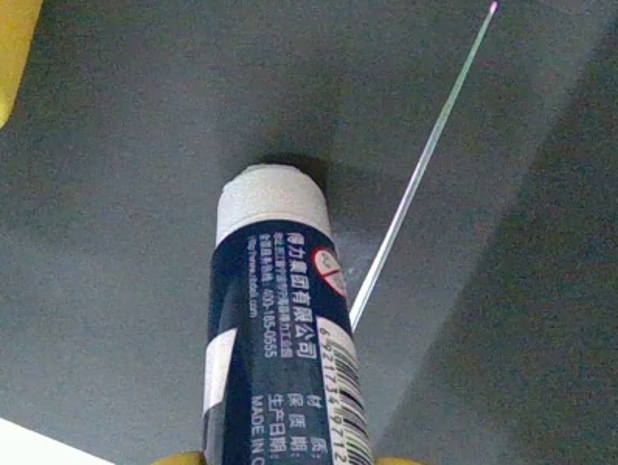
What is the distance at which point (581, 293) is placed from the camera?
13.3cm

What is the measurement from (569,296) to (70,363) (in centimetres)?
13.3

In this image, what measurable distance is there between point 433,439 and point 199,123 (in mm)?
101

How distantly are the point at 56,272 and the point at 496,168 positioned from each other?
0.111m

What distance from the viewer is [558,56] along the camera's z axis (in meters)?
0.113

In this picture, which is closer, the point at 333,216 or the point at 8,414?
the point at 333,216

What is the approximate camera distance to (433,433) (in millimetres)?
158

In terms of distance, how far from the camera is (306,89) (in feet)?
0.404

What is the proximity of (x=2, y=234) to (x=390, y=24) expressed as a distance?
0.109 metres

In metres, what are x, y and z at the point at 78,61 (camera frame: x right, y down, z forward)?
(-0.049, -0.036, 0.129)

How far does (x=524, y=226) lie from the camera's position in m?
0.128

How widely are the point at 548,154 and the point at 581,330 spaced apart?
0.142 feet

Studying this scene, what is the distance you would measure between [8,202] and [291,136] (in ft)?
0.247

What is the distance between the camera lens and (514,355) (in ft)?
0.470

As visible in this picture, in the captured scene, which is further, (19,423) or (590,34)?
(19,423)

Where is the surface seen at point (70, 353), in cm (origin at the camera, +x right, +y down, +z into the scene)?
(-6.8, 3.4, 16.8)

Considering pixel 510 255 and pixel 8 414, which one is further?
pixel 8 414

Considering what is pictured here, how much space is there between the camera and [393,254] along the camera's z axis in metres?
0.136

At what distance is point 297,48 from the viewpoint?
0.393ft

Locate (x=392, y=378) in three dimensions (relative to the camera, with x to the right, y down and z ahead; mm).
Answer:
(21, 37, 152)

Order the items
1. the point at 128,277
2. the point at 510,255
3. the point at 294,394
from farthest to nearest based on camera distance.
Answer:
the point at 128,277, the point at 510,255, the point at 294,394

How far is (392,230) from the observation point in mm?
134

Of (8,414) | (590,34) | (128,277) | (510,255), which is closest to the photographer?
(590,34)
